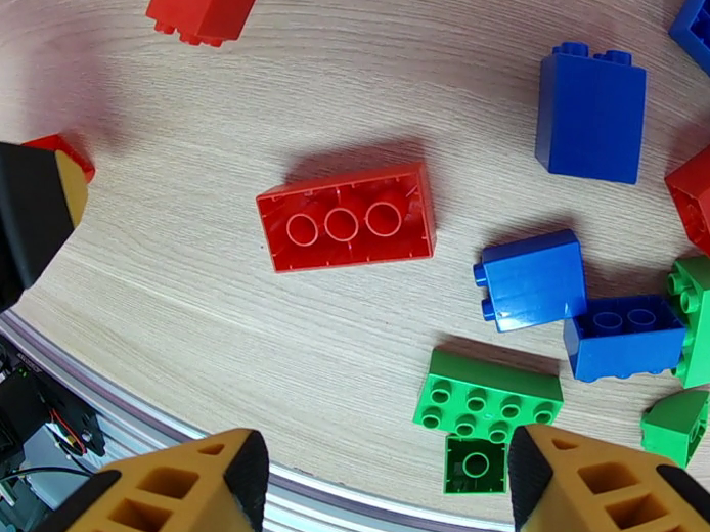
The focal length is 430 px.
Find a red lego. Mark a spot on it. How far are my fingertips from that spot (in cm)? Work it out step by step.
Where the fingertips would meet: at (391, 451), depth ≈ 9.0 cm
Red lego: at (372, 216), depth ≈ 15.4 cm
Ahead = object depth − fingertip depth = 15.4 − 9.0 = 6.4 cm
Right of the fingertips ≈ -0.5 cm
Down from the fingertips ≈ -5.7 cm
Straight-line distance = √(ahead² + right² + down²) = √(6.4² + (-0.5)² + (-5.7)²) = 8.6 cm
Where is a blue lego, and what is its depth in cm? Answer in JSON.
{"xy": [591, 97], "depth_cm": 11.5}
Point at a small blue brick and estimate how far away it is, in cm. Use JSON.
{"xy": [531, 276], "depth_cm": 15.4}
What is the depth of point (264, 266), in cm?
19.5
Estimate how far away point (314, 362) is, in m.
0.208
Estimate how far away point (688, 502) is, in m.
0.046
